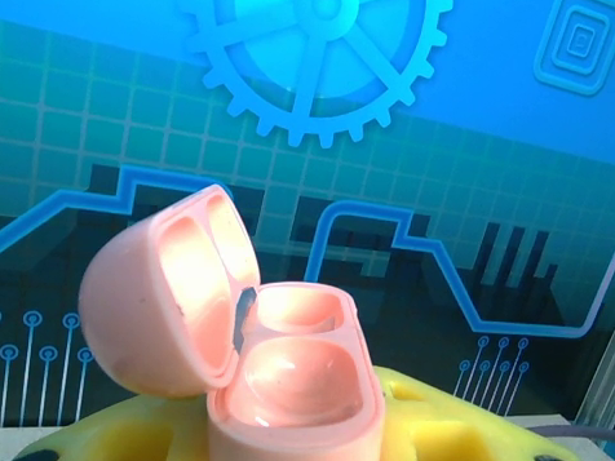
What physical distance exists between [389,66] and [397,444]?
520mm

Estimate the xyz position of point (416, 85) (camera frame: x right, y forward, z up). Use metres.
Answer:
(0.121, 0.559, 0.161)

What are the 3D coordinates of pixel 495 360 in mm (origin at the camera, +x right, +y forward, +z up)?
(271, 742, -188)

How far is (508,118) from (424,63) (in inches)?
5.41

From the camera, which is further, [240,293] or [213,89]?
[213,89]

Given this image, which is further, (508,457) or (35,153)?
(35,153)

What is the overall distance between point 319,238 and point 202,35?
0.824 ft

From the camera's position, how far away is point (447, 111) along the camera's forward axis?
58.2 cm

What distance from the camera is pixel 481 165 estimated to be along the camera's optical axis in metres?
0.622

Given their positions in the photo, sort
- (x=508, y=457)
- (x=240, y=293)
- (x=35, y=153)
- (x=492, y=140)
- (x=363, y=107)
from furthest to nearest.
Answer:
(x=492, y=140) → (x=363, y=107) → (x=35, y=153) → (x=240, y=293) → (x=508, y=457)

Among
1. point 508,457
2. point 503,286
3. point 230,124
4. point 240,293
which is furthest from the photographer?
point 503,286

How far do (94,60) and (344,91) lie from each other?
0.248 meters

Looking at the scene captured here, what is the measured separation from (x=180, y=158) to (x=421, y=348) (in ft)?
1.342

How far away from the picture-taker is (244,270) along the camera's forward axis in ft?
0.308

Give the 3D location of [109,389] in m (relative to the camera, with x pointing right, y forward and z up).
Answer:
(-0.218, 0.547, -0.175)

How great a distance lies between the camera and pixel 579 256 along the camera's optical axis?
2.391 ft

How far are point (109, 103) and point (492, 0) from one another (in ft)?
1.395

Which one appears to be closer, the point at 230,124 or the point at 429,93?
the point at 230,124

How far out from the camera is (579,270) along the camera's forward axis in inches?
29.08

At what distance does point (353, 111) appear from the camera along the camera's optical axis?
0.543 m

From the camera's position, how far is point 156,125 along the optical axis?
47.8 centimetres

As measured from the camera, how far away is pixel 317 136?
539mm

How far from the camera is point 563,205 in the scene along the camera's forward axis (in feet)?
2.258
